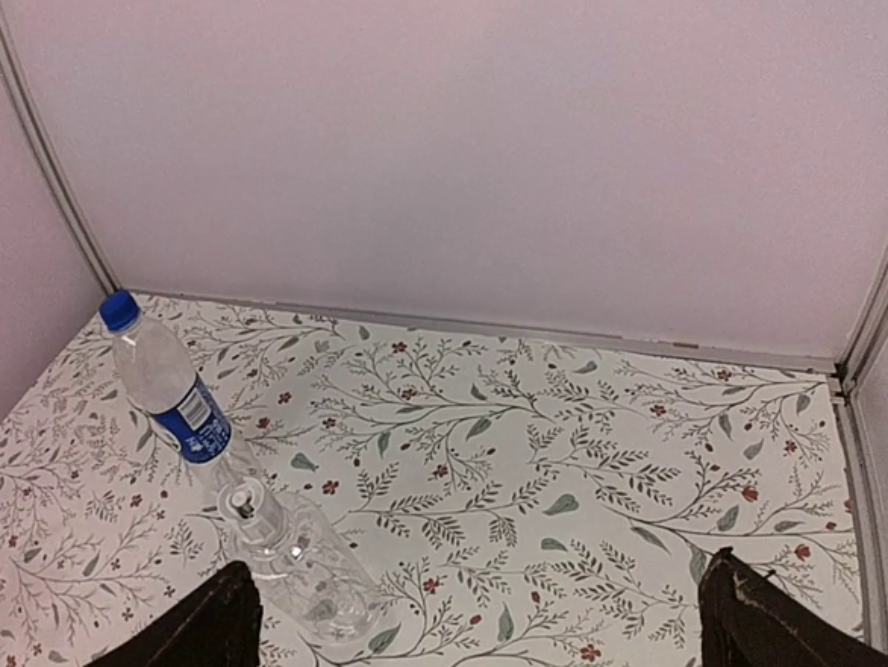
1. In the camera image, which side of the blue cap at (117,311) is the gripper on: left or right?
Right.
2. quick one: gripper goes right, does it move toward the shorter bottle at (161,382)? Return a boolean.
False
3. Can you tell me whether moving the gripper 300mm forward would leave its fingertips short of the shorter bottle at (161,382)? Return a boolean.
False
